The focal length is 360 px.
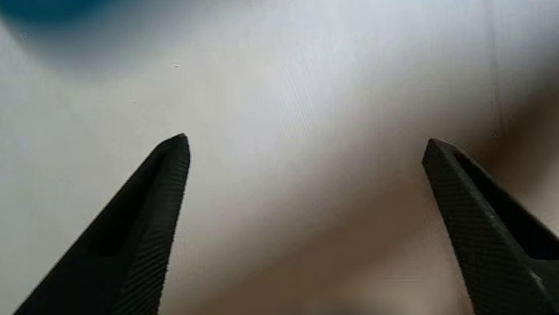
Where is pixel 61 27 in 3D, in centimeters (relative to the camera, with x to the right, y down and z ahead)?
(-16.0, -9.5, 26.5)

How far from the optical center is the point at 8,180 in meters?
0.303

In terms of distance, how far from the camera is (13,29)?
0.258 meters

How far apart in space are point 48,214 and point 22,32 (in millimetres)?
158

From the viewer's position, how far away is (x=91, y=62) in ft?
0.919

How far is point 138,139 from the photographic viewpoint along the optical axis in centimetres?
31.5

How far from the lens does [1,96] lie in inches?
10.83

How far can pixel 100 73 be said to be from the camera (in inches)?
11.22

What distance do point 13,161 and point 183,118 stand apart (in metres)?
0.143

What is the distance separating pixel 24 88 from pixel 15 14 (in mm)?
53

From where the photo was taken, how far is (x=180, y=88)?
30.6cm

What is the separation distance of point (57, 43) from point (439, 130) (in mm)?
348

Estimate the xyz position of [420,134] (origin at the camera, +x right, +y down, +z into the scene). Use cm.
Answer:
(14.2, -2.3, 36.4)

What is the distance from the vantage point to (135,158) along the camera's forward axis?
322mm

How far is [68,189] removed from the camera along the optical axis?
1.047ft

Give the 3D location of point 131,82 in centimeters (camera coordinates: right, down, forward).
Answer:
(-12.0, -6.1, 29.4)

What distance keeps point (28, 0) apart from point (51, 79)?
5.5cm

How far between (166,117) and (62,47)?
9.1cm
